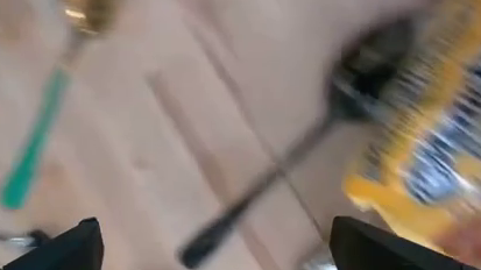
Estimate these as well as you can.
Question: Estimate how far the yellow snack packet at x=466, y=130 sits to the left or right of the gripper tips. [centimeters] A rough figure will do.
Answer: right 11 cm

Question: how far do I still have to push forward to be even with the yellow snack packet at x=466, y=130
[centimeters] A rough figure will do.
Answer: 7 cm

